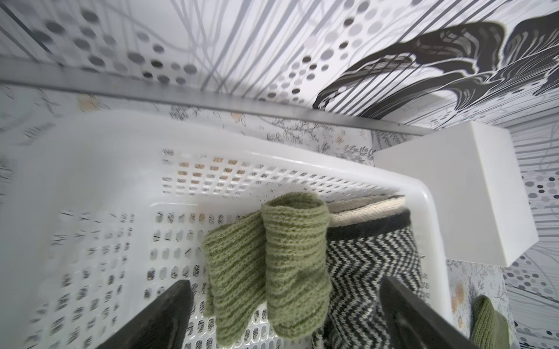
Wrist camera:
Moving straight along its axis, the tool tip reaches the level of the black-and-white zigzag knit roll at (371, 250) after 9.1 cm.
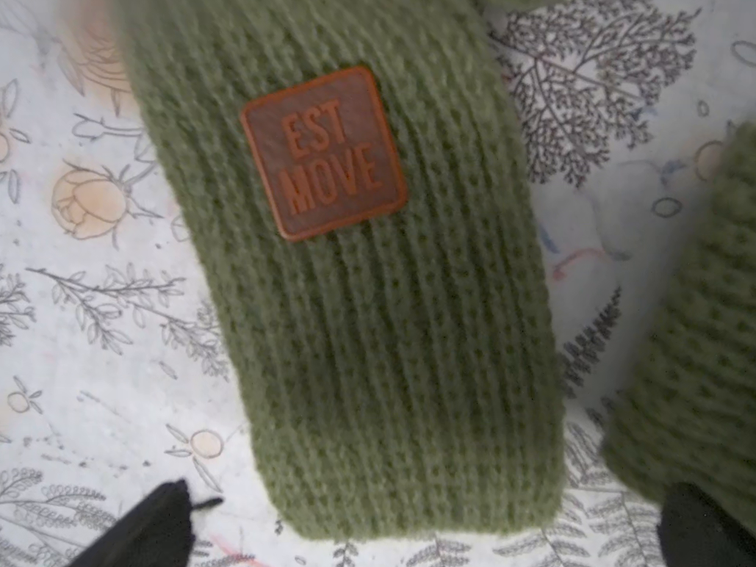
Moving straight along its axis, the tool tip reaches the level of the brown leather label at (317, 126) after 3.8 cm.
